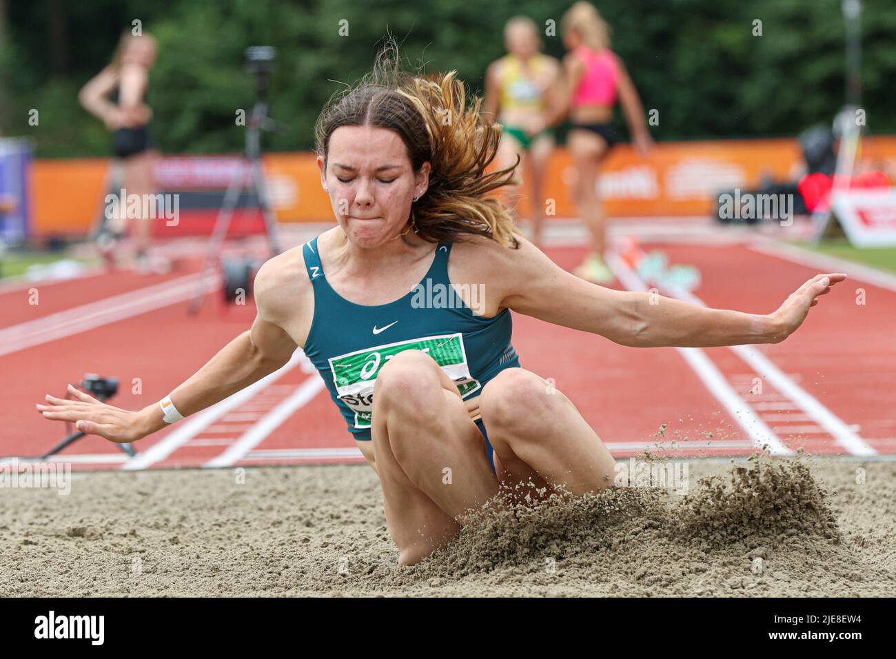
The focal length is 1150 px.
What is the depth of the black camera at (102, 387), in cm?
486.7
